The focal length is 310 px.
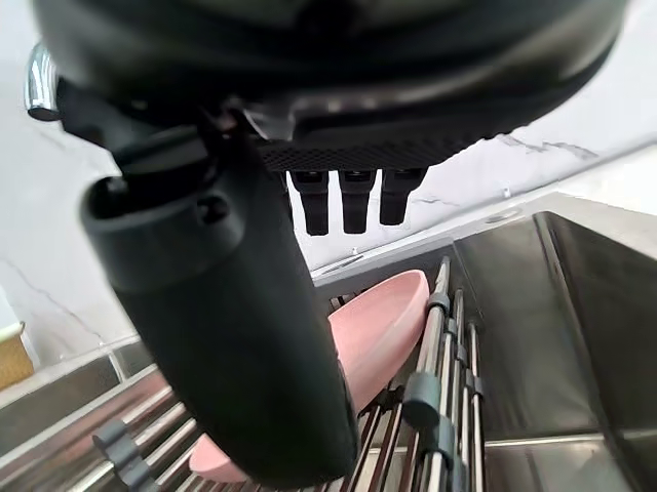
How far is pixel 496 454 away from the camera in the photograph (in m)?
0.274

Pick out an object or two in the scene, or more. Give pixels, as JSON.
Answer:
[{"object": "plate", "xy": [385, 328]}]

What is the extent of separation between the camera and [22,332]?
0.865m

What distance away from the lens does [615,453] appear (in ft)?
0.714

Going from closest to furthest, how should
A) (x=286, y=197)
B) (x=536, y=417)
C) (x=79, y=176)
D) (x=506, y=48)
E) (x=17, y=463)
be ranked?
(x=506, y=48) → (x=286, y=197) → (x=17, y=463) → (x=536, y=417) → (x=79, y=176)

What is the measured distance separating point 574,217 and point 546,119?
22.4cm

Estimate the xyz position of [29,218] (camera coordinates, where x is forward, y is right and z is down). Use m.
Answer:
(0.720, -0.719, -0.078)

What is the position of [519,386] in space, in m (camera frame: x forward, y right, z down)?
(0.253, 0.153, 0.111)

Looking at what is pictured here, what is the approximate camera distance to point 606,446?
0.226m

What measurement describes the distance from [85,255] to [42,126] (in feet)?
0.905

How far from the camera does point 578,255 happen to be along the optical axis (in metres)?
0.175

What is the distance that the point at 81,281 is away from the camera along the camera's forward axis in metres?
0.724

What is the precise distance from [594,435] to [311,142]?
315 millimetres

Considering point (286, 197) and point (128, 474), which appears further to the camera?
point (128, 474)

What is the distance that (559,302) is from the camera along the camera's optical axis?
0.219 m

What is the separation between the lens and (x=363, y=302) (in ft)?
0.845

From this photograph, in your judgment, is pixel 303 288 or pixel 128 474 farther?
pixel 128 474
